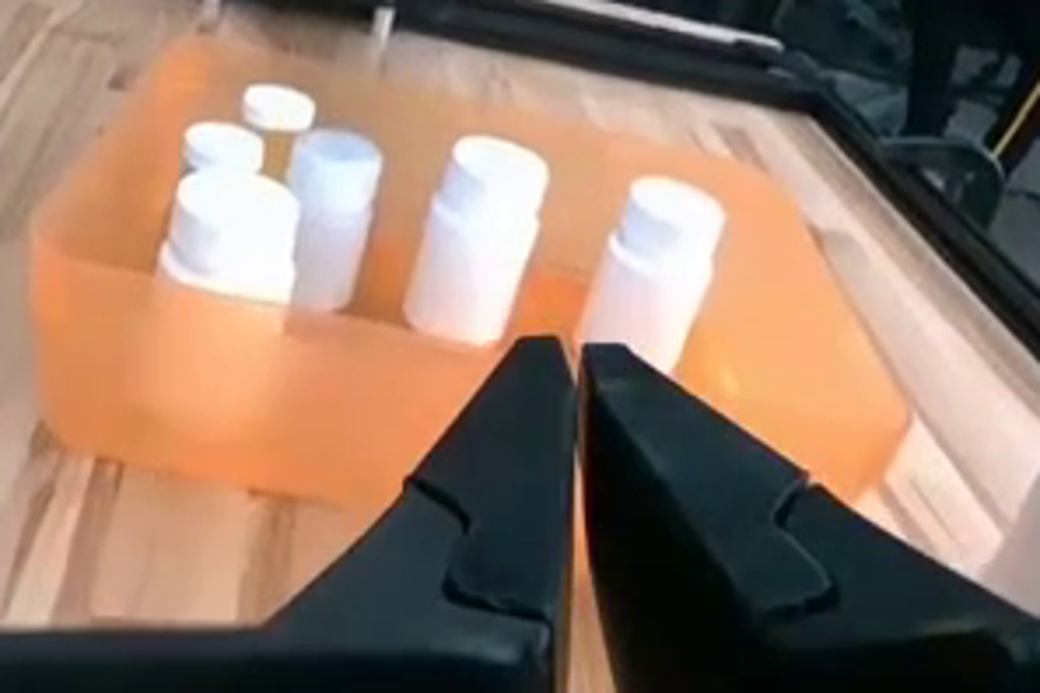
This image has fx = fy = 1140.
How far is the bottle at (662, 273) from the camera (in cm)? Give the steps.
Physical span ~ 3.8 cm
Edges: (607, 253), (705, 289)
Apparent span = sqrt((705 - 607)**2 + (289 - 253)**2) = 104 px
Depth = focal length * physical span / apparent span = 1140 * 3.8 / 104 = 41.7 cm
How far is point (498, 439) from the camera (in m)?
0.081
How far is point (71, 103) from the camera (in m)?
0.527
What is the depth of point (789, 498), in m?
0.071
